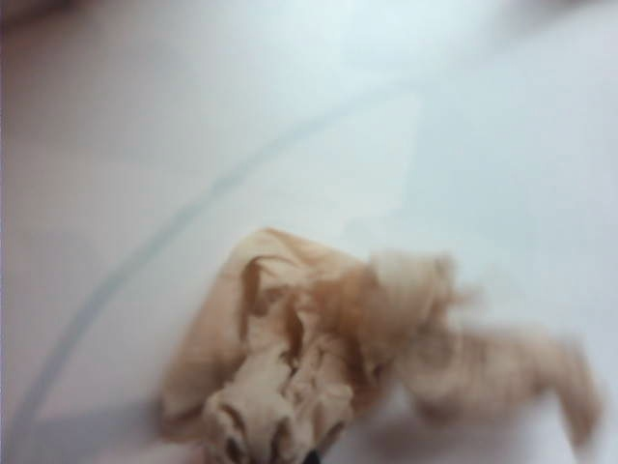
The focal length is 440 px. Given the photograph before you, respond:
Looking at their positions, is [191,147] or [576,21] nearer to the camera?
[191,147]

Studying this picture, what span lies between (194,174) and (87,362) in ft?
0.170

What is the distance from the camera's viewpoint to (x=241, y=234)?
0.370 ft

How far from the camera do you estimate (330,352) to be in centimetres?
9.2

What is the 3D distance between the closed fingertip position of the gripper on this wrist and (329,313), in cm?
2.4

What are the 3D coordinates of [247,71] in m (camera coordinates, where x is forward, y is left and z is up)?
(0.115, 0.018, 0.042)

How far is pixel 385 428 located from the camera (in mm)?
113

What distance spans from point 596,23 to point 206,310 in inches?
5.71

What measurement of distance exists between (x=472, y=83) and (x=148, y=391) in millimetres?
120

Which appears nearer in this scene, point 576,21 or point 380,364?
point 380,364

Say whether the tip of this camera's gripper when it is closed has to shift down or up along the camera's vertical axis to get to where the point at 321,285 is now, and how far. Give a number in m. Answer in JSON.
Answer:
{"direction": "up", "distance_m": 0.026}

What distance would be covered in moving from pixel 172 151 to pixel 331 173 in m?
0.041

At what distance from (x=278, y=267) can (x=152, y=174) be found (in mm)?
41

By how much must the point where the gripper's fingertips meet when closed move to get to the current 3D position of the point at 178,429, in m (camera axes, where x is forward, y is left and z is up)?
(0.008, 0.023, -0.008)

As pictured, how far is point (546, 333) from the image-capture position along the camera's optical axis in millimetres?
127

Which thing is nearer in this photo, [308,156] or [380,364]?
[380,364]

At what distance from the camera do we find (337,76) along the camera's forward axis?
120mm

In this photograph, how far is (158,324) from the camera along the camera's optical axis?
108 millimetres

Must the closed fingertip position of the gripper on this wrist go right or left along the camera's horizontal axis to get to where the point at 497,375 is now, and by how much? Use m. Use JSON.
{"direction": "right", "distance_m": 0.053}

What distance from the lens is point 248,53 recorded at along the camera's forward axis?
0.115 metres

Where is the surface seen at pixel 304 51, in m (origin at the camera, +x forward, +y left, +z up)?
(0.118, 0.003, 0.049)

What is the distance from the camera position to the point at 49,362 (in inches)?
4.06

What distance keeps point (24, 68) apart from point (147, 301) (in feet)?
0.206

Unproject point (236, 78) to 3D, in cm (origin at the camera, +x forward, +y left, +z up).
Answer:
(11.4, 2.1, 4.0)

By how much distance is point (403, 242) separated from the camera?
0.398 ft
